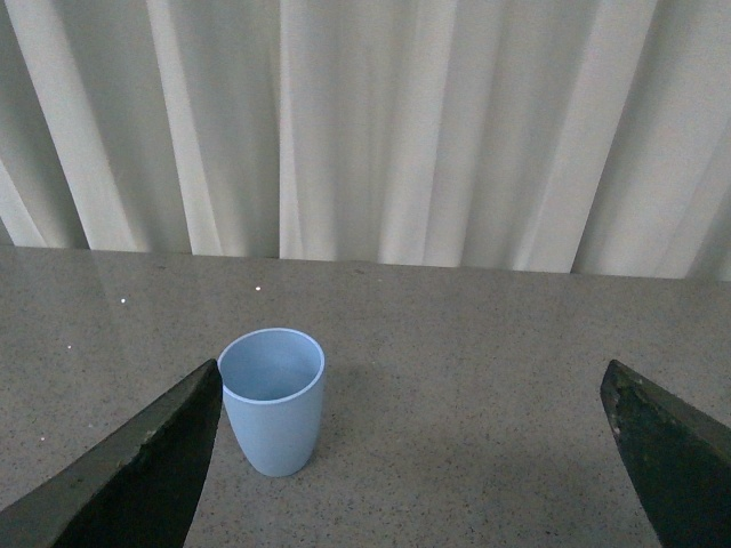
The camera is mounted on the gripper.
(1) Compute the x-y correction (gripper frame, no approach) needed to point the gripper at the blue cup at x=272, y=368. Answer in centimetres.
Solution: You'd move 8.7 cm left and 18.7 cm down.
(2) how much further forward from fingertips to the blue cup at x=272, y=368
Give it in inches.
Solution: Still 8.6 in.
